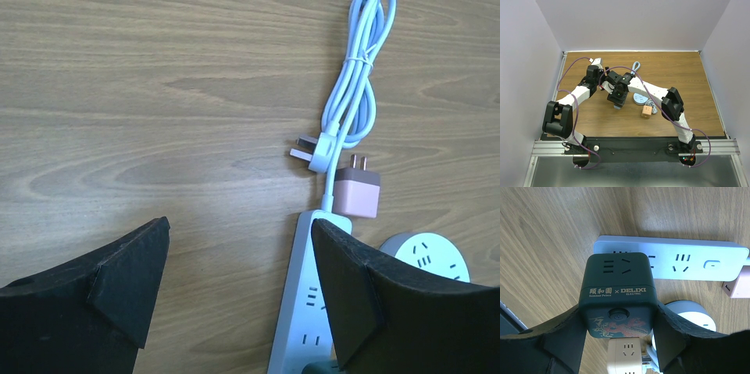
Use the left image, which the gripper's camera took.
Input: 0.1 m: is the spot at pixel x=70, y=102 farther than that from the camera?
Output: yes
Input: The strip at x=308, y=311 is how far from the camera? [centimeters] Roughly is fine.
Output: about 25 cm
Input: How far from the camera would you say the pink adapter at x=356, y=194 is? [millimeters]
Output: about 284 mm
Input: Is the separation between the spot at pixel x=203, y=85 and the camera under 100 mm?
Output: no
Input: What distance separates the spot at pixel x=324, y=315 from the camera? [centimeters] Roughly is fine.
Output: about 26 cm
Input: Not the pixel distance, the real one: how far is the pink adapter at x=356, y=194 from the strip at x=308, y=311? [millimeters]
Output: about 114 mm
